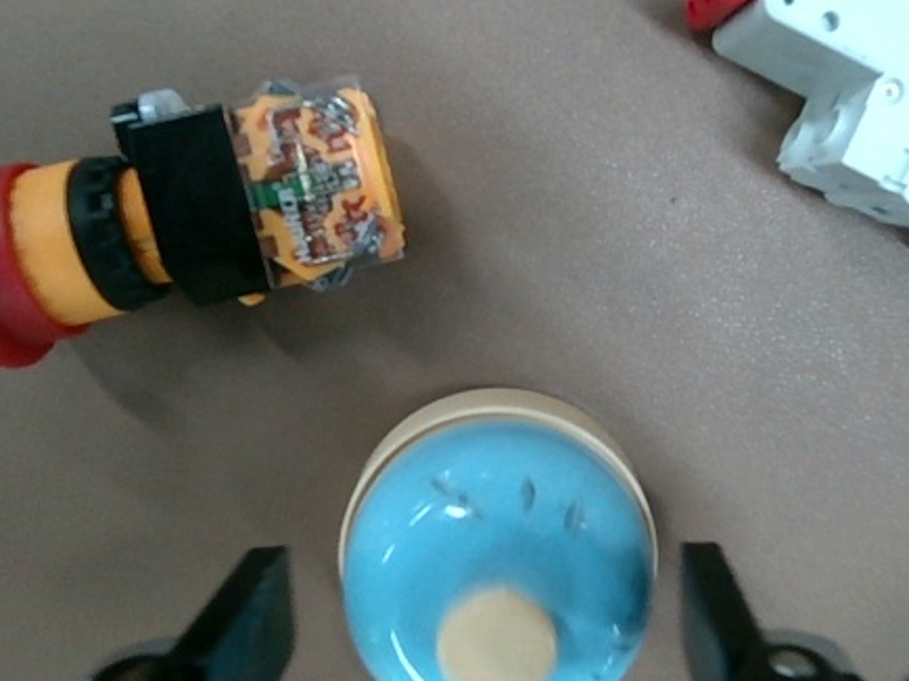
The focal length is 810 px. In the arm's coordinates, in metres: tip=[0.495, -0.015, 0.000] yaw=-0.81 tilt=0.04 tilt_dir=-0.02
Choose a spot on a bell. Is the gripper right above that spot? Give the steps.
Bell: at (496, 590)
Spot straight below the gripper: (484, 571)
Error right in the image ≈ 0.003 m
Error up in the image ≈ 0.012 m, after correcting for the viewing angle (in raw pixels, the point is below the landing spot)
Image right, in the arm's axes = (cos(yaw), sin(yaw)) = (cos(-0.81), sin(-0.81)) = (0.689, -0.724)
Image up, in the arm's axes = (-sin(yaw), cos(yaw)) = (0.724, 0.689)
Move = error right · image right + error up · image up = 0.003 · (0.689, -0.724) + 0.012 · (0.724, 0.689) = (0.011, 0.006) m
Goal = tip + move = (0.495, -0.015) + (0.011, 0.006) = (0.506, -0.009) m
Distance to move = √(0.011² + 0.006²) = 0.013 m
Lined up (within 0.02 m)? 0.013 < 0.02, so yes
